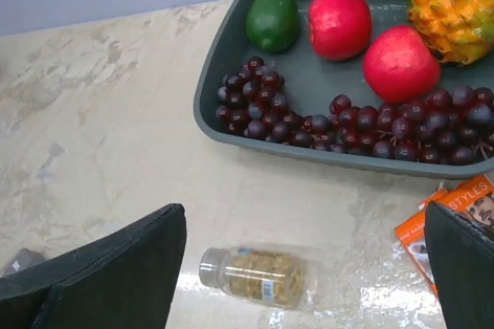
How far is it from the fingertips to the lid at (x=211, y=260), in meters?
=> About 0.280 m
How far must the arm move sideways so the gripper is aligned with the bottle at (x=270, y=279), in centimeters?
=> Left by 3.2 cm
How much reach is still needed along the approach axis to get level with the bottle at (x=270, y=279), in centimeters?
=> About 7.5 cm
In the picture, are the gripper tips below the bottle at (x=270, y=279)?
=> No
